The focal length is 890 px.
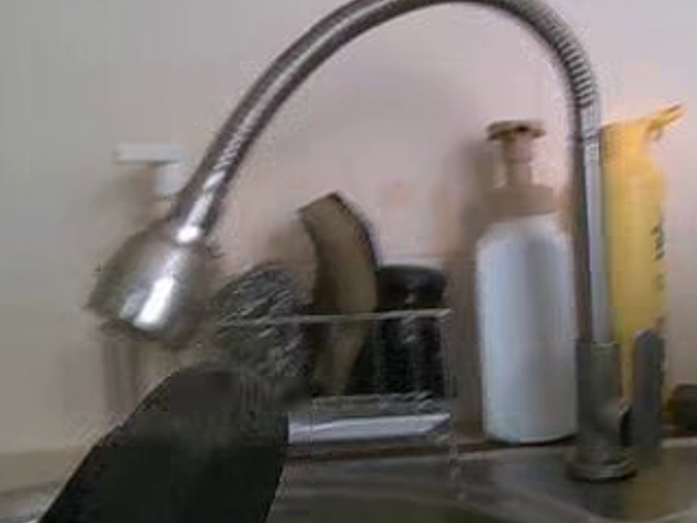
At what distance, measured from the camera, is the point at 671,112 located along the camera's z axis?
527 mm

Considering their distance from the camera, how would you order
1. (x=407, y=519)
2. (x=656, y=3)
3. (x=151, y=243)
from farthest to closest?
(x=656, y=3) > (x=407, y=519) > (x=151, y=243)

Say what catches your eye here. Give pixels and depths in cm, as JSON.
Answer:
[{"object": "faucet", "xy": [372, 9], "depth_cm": 39.0}]

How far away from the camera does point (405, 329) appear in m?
0.504

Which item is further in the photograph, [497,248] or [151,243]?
[497,248]

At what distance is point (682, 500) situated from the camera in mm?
411

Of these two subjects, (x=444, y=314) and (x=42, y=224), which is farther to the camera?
(x=42, y=224)

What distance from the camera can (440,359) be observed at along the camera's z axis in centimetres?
50.8

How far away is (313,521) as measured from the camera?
47.6 cm

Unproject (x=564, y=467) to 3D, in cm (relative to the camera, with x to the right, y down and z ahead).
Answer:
(11.7, 11.2, 46.8)

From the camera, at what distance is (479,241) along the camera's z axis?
0.509 m

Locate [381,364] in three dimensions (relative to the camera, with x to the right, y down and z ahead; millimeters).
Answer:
(19, 59, 507)

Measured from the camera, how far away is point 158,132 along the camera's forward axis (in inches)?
22.65

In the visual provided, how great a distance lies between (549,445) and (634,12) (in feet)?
0.893

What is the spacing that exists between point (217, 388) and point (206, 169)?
266 mm

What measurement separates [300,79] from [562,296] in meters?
0.204

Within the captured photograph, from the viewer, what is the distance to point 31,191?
0.584m

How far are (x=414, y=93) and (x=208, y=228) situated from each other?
252mm
